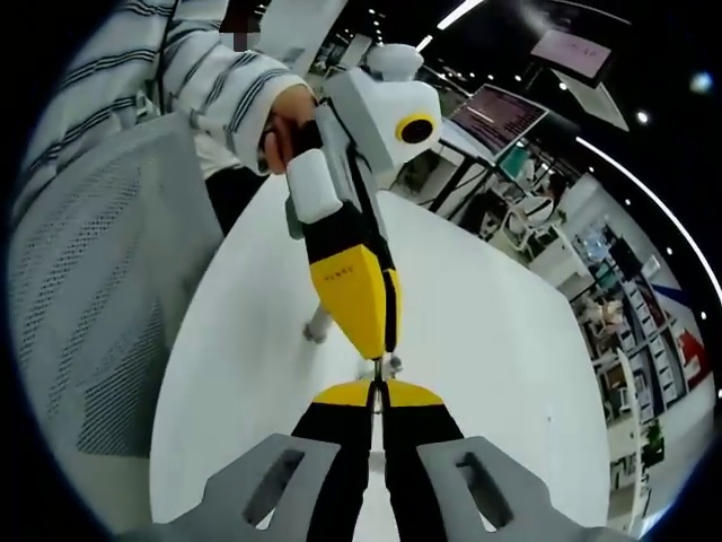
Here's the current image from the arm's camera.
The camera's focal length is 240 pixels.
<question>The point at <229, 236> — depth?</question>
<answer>The point at <229, 236> sits about 25.3 cm away.</answer>
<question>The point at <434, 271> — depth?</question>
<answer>The point at <434, 271> sits about 40.5 cm away.</answer>
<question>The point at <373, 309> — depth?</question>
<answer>The point at <373, 309> sits about 10.2 cm away.</answer>
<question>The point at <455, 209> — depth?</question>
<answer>The point at <455, 209> sits about 193.6 cm away.</answer>
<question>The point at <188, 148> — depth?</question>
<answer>The point at <188, 148> sits about 16.0 cm away.</answer>
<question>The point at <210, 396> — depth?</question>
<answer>The point at <210, 396> sits about 14.8 cm away.</answer>
